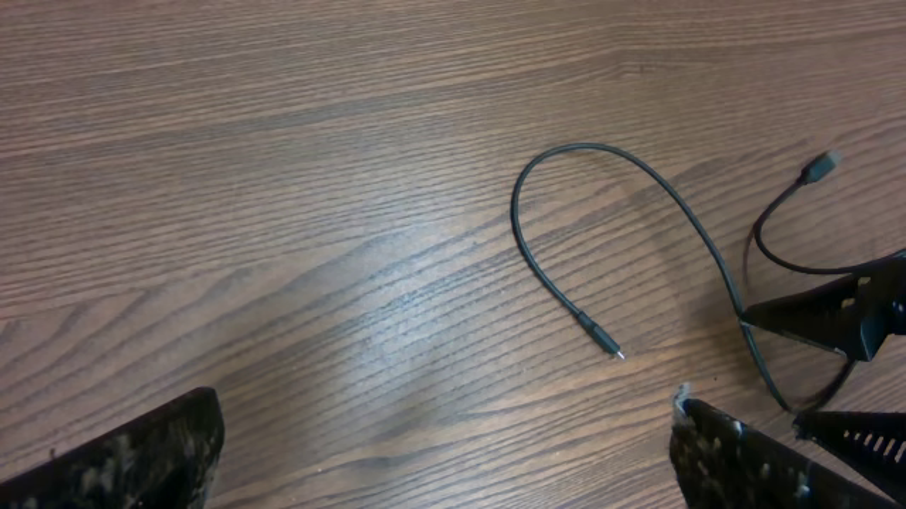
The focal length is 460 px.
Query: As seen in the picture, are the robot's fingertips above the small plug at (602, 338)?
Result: No.
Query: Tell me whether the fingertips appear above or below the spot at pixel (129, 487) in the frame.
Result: In the frame, the fingertips are above the spot at pixel (129, 487).
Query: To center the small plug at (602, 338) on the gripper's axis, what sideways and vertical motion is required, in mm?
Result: Move the gripper 100 mm right and 114 mm down.
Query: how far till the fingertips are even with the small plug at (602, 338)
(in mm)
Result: 183 mm or so.
